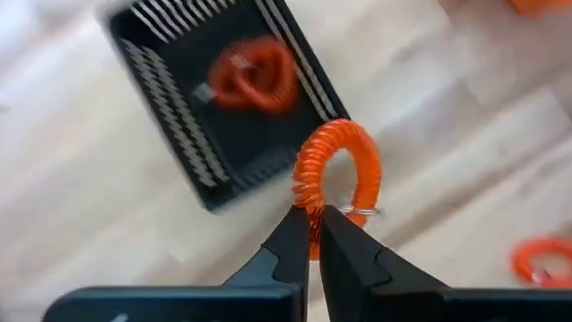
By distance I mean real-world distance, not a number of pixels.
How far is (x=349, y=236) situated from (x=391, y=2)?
238mm

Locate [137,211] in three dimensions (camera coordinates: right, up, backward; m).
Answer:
(-0.129, -0.044, -0.276)

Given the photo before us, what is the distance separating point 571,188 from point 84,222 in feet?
1.332

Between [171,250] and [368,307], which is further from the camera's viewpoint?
[171,250]

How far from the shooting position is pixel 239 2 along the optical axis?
26.2cm

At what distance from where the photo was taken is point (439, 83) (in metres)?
0.256

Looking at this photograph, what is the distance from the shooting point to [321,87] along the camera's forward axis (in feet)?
0.704

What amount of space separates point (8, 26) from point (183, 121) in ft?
0.622

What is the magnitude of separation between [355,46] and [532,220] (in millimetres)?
200

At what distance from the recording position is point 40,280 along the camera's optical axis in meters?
0.283

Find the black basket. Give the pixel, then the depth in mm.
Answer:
(206,104), 266 mm

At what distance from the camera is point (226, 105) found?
262mm

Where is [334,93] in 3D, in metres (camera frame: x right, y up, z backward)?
(0.032, 0.044, -0.209)

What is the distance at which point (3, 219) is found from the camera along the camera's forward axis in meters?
0.285

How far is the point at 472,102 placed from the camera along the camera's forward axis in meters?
0.254

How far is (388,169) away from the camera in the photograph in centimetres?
26.0

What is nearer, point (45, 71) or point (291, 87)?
point (291, 87)

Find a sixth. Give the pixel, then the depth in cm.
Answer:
(337, 169), 26.3 cm

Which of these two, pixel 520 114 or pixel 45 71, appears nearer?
pixel 520 114
